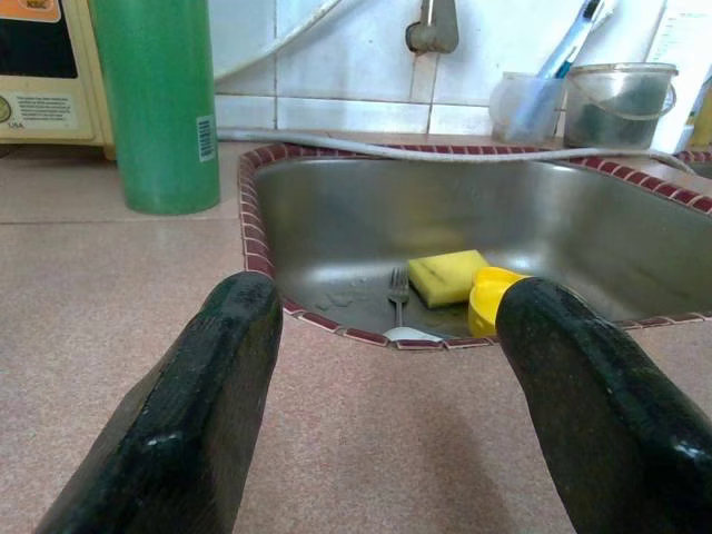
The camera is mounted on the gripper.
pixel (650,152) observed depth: 54.6 cm
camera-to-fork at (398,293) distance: 51.8 cm
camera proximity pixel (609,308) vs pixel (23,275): pixel (23,275)
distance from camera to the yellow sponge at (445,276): 51.4 cm
